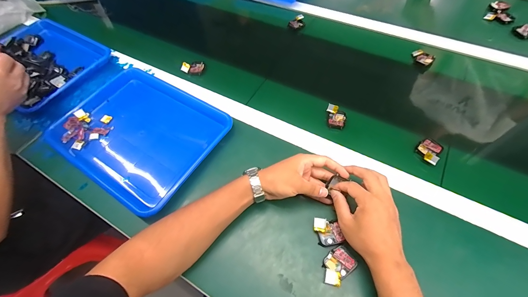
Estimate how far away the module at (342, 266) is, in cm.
37.3
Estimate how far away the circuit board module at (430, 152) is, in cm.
46.9
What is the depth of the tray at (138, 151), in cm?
52.5
